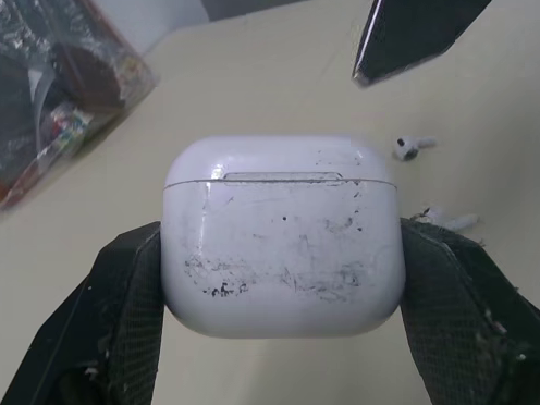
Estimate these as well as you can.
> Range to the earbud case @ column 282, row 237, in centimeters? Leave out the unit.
8.2
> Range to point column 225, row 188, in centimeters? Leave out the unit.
8.7
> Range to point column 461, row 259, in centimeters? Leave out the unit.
7.5
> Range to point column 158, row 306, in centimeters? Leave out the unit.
8.7
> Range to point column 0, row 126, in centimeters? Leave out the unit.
43.1
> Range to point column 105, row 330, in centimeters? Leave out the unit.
6.1
